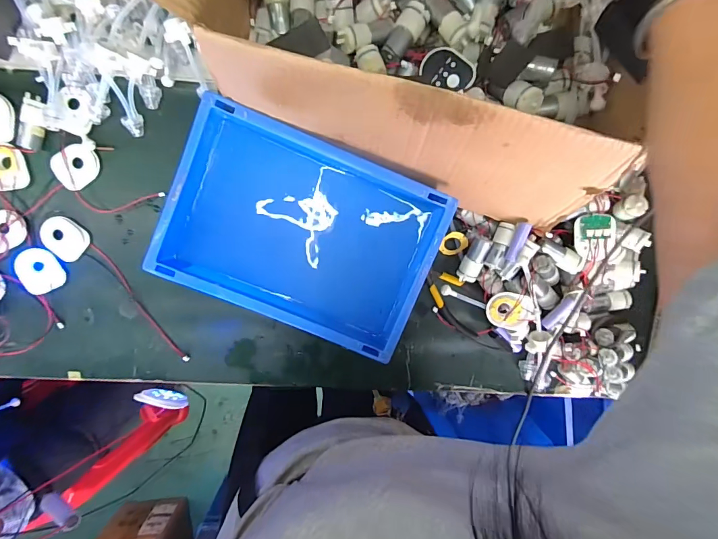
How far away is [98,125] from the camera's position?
50.6 cm

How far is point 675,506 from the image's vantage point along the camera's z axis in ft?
0.534

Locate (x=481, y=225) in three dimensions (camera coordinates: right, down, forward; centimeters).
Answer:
(16.3, -5.9, 51.3)

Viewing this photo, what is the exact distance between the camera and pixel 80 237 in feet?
1.736

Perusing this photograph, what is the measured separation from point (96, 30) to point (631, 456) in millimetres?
638

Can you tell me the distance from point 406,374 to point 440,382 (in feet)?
0.177

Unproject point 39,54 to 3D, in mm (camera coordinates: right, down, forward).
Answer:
(-377, -253, 456)

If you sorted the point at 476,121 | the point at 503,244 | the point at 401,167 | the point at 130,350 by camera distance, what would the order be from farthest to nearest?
the point at 130,350, the point at 503,244, the point at 401,167, the point at 476,121

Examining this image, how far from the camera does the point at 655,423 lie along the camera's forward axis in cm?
18.8

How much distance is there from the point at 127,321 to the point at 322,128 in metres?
0.389

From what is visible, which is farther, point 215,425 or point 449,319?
point 215,425

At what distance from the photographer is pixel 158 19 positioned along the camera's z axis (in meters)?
0.466

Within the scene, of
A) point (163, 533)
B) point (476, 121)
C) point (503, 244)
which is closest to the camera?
point (476, 121)

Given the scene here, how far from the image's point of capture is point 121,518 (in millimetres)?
1426

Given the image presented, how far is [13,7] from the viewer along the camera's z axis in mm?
449

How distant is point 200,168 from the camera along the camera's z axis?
18.30 inches

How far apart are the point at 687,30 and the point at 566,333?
1.230ft

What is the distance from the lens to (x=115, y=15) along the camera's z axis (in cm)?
45.2

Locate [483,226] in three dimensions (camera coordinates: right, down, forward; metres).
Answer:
(0.165, -0.057, 0.512)

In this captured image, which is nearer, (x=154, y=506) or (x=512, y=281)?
(x=512, y=281)

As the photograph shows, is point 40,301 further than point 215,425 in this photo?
No

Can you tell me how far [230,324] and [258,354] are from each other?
59 millimetres

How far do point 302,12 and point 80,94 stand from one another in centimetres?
30.7
